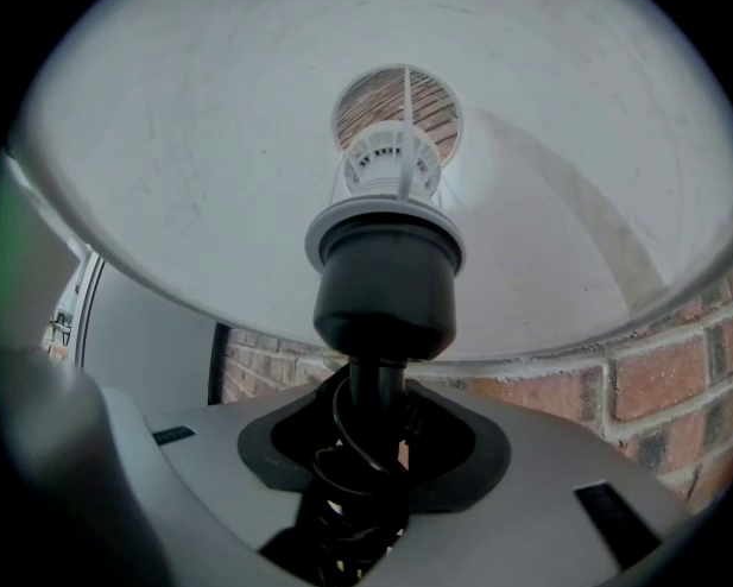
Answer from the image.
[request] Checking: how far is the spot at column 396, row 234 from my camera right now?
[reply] about 0.071 meters
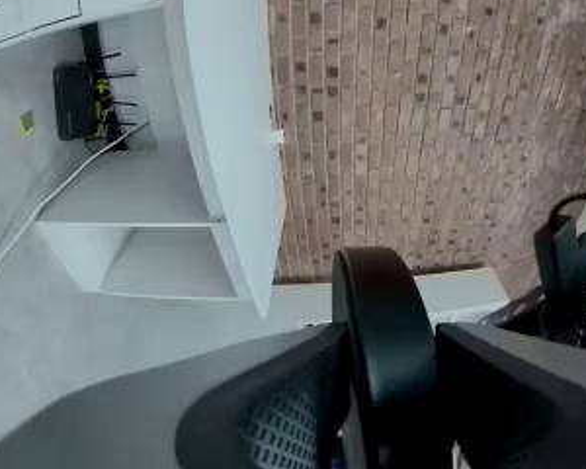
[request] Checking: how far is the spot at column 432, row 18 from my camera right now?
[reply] about 0.775 meters
